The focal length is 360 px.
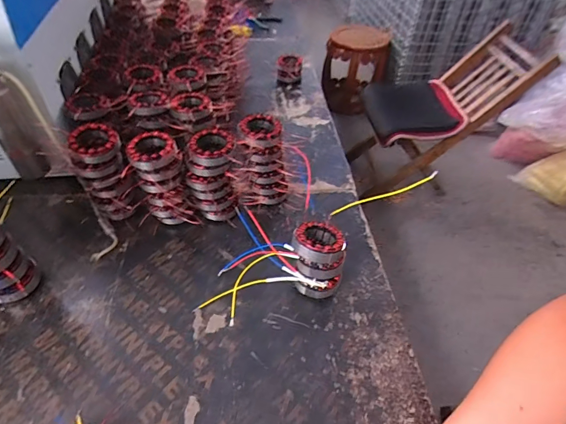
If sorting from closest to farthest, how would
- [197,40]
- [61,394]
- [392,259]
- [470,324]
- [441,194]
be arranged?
[61,394]
[197,40]
[470,324]
[392,259]
[441,194]

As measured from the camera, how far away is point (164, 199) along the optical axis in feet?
2.314

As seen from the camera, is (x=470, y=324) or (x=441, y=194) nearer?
(x=470, y=324)

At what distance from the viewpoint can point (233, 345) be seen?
0.592 metres

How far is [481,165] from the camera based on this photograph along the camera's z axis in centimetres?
176.3

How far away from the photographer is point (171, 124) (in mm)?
786

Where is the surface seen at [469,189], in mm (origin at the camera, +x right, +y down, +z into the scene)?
(832, -95, 1668)

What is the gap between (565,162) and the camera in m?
1.626

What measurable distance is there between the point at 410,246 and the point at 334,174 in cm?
70.5

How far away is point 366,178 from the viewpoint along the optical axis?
5.525ft

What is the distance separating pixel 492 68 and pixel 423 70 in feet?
1.350

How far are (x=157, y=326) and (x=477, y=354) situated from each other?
1.028m

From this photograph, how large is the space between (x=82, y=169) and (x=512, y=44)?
1529 mm

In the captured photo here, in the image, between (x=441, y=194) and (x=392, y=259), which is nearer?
(x=392, y=259)

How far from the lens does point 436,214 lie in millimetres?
1591

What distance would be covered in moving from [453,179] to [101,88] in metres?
1.457

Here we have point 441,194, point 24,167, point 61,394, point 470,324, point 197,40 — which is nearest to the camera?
point 61,394

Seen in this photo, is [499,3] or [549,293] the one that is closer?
[549,293]

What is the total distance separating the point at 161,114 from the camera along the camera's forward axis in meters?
0.795

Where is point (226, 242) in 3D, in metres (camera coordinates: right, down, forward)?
(-0.116, 0.065, 0.741)

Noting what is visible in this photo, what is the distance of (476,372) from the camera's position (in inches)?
43.57

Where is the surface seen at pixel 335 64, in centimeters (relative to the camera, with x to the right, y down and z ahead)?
(27.0, -76.4, 196.3)

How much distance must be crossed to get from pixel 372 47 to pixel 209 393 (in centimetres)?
179.4
